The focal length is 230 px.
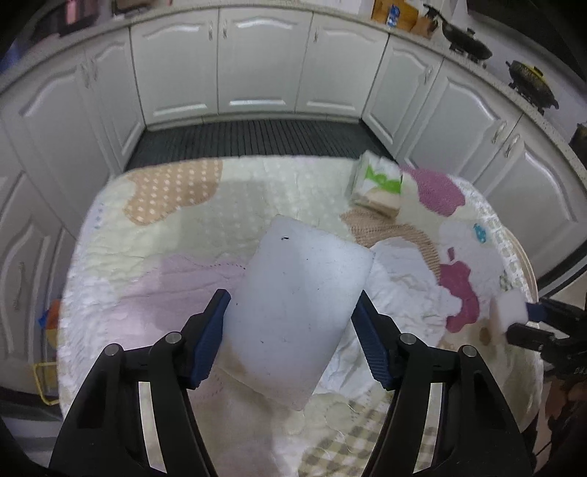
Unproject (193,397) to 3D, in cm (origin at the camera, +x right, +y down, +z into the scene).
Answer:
(-6.5, 10.5, 11.4)

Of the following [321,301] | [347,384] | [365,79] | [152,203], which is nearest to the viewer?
[321,301]

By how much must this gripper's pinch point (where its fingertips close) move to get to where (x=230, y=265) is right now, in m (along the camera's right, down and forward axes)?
(-0.046, -0.015, 0.039)

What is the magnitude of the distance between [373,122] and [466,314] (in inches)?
54.74

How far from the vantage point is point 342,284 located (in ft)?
0.34

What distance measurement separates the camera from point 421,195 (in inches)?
9.81

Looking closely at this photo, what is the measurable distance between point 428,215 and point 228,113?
1287 mm

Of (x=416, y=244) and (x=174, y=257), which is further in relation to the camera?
(x=416, y=244)

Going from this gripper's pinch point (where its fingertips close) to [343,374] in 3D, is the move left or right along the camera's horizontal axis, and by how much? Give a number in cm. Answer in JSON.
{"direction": "right", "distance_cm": 3.4}

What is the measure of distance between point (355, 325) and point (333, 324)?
15 mm

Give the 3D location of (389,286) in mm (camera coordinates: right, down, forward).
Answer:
(77, 36, 162)

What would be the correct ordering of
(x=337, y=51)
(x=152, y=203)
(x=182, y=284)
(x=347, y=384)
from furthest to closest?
(x=337, y=51), (x=152, y=203), (x=182, y=284), (x=347, y=384)

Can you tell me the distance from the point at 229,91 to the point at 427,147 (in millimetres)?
1084

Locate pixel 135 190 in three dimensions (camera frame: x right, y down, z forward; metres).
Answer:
(-0.162, -0.052, 0.193)

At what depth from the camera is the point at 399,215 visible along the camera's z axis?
0.736ft

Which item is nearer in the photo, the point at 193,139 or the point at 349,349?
the point at 349,349

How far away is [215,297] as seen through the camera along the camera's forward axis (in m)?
0.10

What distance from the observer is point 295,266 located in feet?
0.35

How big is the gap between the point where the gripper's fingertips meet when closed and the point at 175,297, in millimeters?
88

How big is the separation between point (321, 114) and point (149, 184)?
137.5cm

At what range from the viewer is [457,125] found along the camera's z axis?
0.66 meters

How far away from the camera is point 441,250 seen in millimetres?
207

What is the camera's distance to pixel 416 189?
25.3cm

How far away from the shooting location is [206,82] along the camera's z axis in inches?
37.23

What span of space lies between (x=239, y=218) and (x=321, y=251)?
0.10m

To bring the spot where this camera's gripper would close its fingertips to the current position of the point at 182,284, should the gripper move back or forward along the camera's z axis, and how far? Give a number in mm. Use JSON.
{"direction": "forward", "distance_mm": 25}

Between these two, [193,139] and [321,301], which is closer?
[321,301]
